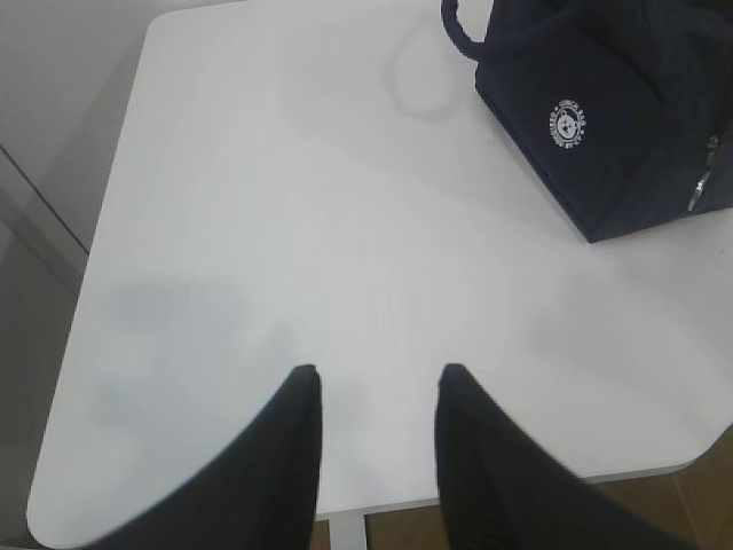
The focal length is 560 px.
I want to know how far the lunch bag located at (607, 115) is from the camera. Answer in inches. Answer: Somewhere near 14.7 inches.
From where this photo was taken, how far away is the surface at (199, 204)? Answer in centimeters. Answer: I'd say 51.3 centimeters.
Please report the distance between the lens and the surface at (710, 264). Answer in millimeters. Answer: Maybe 403 millimeters.
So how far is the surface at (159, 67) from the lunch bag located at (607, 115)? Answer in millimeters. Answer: Approximately 509 millimeters.
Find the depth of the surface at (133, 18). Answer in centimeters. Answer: Estimated at 71.7 centimeters.
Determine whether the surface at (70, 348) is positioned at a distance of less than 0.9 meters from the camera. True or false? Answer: True
